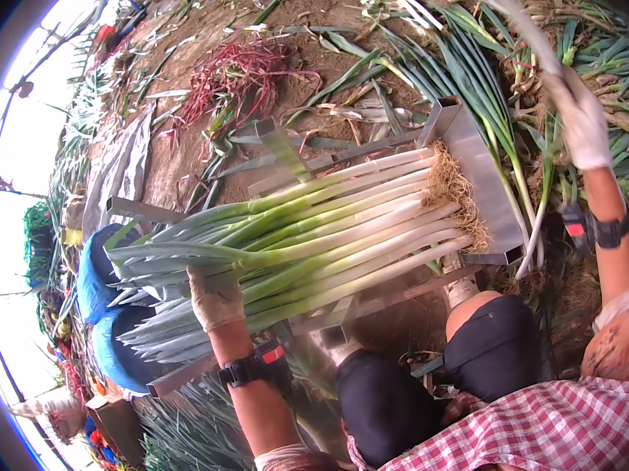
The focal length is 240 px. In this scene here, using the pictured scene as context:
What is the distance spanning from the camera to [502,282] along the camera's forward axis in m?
0.522

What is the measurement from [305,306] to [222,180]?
51.1 cm

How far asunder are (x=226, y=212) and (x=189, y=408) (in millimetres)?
897

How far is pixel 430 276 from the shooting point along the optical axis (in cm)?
58.1

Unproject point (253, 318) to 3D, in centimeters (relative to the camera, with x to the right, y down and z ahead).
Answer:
(-11.2, 14.8, 40.8)

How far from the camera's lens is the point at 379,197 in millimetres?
422

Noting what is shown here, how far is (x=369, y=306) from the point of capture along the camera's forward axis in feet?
1.393

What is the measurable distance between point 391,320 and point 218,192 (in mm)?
641

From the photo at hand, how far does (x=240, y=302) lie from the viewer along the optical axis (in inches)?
13.80

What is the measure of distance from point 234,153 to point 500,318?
2.590ft

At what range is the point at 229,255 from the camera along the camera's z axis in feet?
1.099

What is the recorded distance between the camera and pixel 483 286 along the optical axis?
532 millimetres

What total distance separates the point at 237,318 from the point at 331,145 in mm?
529

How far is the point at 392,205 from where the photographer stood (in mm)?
411

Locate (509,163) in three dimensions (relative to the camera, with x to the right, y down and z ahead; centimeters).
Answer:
(55.8, -22.1, 51.3)

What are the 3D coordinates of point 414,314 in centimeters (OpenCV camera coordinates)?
(26.2, 21.1, 58.0)

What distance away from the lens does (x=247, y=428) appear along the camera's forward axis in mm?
241

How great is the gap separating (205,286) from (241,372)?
0.137 m
